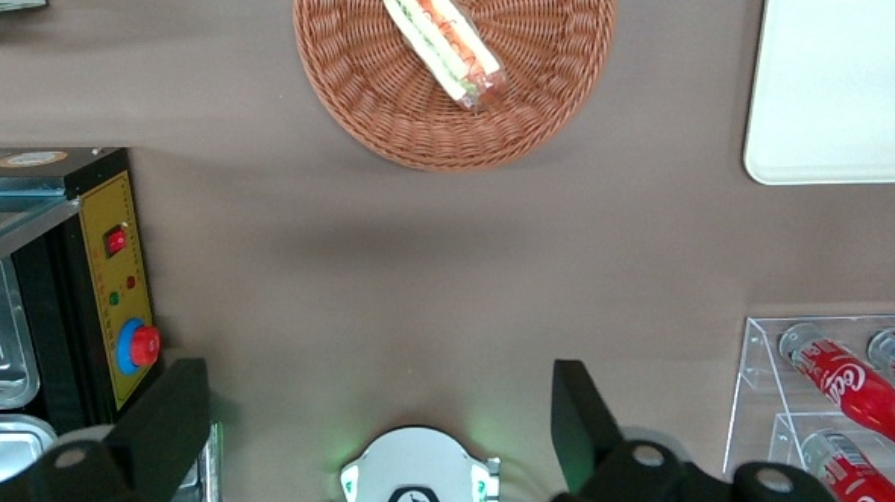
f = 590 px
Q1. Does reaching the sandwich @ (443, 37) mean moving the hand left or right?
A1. Right

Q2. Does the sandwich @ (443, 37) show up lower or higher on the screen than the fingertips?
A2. Higher

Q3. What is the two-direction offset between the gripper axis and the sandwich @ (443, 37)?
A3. Right 2.7 cm / up 11.7 cm

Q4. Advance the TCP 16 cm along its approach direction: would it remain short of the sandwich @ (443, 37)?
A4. Yes

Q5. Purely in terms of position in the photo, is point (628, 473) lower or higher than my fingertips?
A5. Lower

